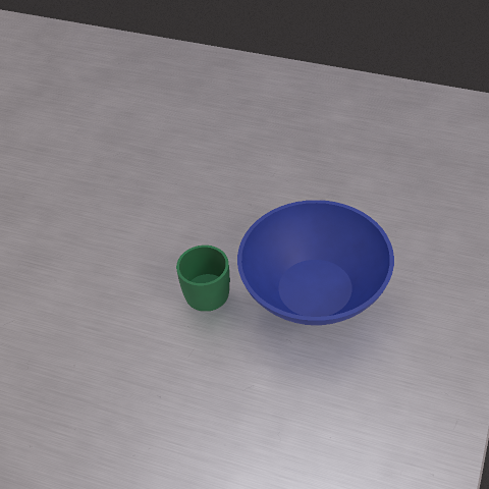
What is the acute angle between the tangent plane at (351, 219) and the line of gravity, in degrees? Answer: 23
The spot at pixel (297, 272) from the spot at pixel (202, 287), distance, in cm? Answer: 11.1
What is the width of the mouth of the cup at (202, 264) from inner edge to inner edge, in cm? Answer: 4.6
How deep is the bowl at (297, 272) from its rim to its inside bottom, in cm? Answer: 4.9
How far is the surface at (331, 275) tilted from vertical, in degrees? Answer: 90
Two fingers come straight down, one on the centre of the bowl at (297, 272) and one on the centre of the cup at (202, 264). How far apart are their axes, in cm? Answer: 11.0
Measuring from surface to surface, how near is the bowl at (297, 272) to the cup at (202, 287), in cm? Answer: 1.0
